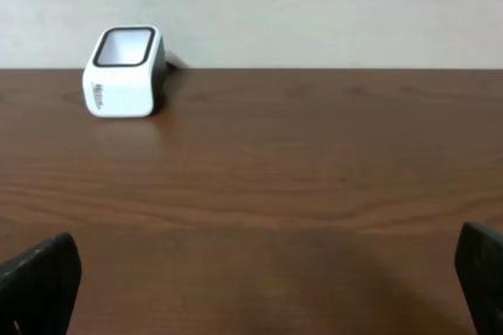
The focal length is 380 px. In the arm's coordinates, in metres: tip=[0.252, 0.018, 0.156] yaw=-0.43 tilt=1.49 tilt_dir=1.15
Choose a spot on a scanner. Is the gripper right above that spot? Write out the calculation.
Scanner: at (125, 72)
Going straight down, the gripper lands: below the image
Gap right in the image: about -0.167 m
Gap up in the image: about 0.360 m
Image right, in the arm's axes = (cos(yaw), sin(yaw)) = (cos(-0.43), sin(-0.43)) = (0.909, -0.417)
Image up, in the arm's axes = (-sin(yaw), cos(yaw)) = (0.417, 0.909)
Move = gap right * image right + gap up * image up = -0.167 * (0.909, -0.417) + 0.360 * (0.417, 0.909) = (-0.002, 0.397) m
New position = tip + move = (0.252, 0.018) + (-0.002, 0.397) = (0.250, 0.415) m
Length of the move = sqrt((-0.002)^2 + 0.397^2) = 0.397 m
Lined up (within 0.02 m)? 0.397 >= 0.02, so no
